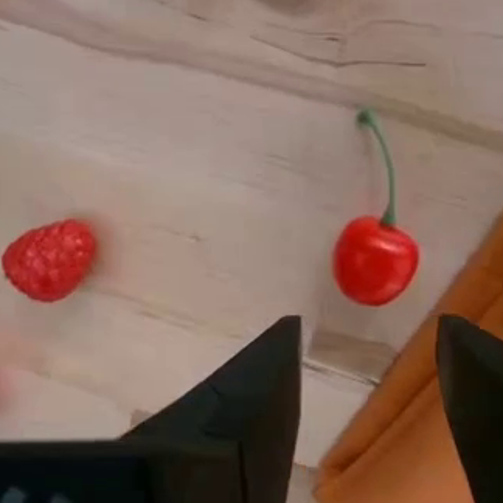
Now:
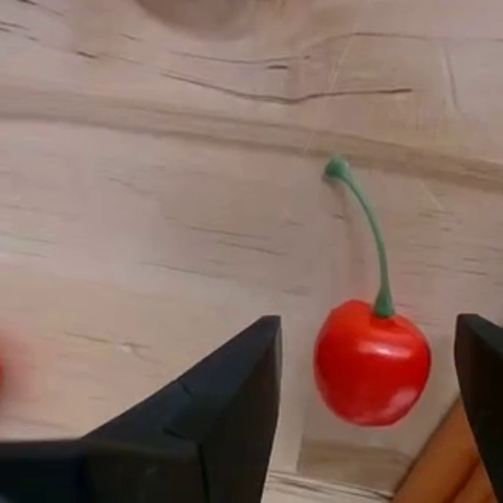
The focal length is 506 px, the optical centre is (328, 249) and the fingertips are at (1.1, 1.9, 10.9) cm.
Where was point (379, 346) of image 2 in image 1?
[383, 245]
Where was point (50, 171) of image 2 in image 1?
[158, 99]
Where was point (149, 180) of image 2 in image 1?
[229, 113]
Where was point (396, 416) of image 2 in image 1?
[390, 297]
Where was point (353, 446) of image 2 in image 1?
[354, 338]
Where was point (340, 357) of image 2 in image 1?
[353, 248]
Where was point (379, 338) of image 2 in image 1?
[383, 239]
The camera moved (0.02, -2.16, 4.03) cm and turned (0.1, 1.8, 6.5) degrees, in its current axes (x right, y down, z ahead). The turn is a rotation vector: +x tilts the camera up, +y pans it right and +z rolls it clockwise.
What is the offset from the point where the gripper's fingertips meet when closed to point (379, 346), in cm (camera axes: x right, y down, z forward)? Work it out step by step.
Match in image 1: (383, 245)
Lens distortion: small
Corrected for the turn = (383, 245) rotated by (-0.1, -1.8, -6.5) degrees = (366, 241)
Shift in y = 241 - 346 = -105 px
Pixels from centre = 241 - 249 = -8 px
Depth = (focal length * move down - pixels from centre * move ahead) / shift = (506 * (-2.16) - (-8) * 4.03) / (-105) = (-1092.96 - (-32.24)) / (-105) = -1060.72 / (-105) = 10.1 cm
Right of the camera = (x - centre x) * depth / focal length = (379 - 328) * 10.1 / 506 = 1.0 cm
Down from the camera = (y - centre y) * depth / focal length = (346 - 249) * 10.1 / 506 = 1.9 cm
From the fingertips = (right, down, depth) - fingertips = (1.0, 1.9, 10.1) - (1.1, 1.9, 10.9) = (-0.1, 0.0, -0.8) cm
Would the fingertips close on that exact spot? yes
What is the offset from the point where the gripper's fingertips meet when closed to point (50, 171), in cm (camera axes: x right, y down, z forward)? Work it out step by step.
Match in image 1: (158, 99)
Lens distortion: small
Corrected for the turn = (158, 99) rotated by (-0.1, -1.8, -6.5) degrees = (124, 120)
Shift in x = 124 - 50 = 74 px
Pixels from centre = 124 - 328 = -204 px
Depth = (focal length * move right - pixels from centre * move ahead) / shift = (506 * 0.02 - (-204) * 4.03) / 74 = (10.12 - (-822.12)) / 74 = 832.24 / 74 = 11.2 cm
Right of the camera = (x - centre x) * depth / focal length = (50 - 328) * 11.2 / 506 = -6.2 cm
Down from the camera = (y - centre y) * depth / focal length = (171 - 249) * 11.2 / 506 = -1.7 cm
From the fingertips = (right, down, depth) - fingertips = (-6.2, -1.7, 11.2) - (1.1, 1.9, 10.9) = (-7.3, -3.6, 0.3) cm
Would the fingertips close on that exact spot? no
